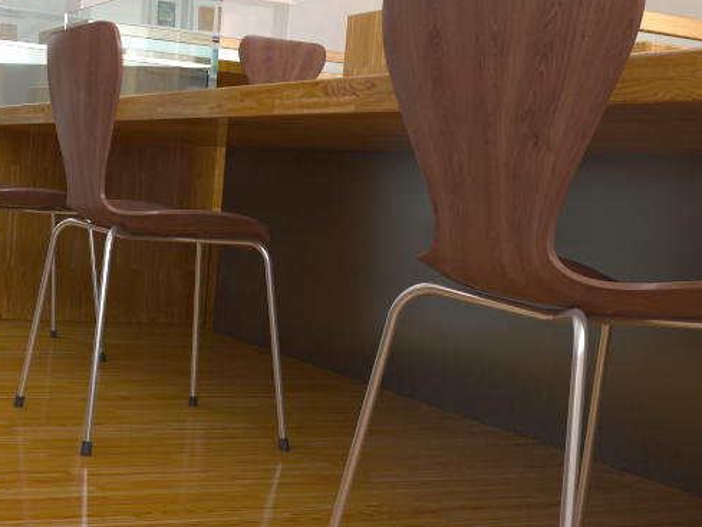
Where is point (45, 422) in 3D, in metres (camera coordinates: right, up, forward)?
(-0.55, -0.28, 2.23)

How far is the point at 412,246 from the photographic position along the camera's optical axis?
9.56 ft

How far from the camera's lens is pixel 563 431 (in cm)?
244

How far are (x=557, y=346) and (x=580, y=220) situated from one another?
0.24m

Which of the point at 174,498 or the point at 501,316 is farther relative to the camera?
the point at 501,316

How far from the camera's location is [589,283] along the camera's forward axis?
3.69 feet

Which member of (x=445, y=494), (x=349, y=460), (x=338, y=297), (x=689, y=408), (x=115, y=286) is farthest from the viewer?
(x=115, y=286)

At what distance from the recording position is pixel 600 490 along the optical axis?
2115mm

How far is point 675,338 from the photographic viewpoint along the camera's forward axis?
7.23 feet

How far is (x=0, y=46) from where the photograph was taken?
3660mm

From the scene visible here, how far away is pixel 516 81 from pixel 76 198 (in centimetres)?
123

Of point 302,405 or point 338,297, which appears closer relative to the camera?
point 302,405

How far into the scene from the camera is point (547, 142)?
44.9 inches

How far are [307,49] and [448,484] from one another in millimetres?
3392

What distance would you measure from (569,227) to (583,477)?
0.96 meters

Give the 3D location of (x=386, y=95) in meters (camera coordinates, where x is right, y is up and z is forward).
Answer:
(0.04, 0.21, 1.65)

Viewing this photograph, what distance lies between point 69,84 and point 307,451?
0.75m

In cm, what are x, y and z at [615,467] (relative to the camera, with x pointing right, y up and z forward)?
(47, -37, 231)

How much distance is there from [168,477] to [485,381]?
930mm

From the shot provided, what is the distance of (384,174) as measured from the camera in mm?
3037

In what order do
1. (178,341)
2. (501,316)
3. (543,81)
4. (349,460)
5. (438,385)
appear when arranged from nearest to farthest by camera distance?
(543,81) → (349,460) → (501,316) → (438,385) → (178,341)

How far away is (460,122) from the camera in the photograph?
1.24 meters
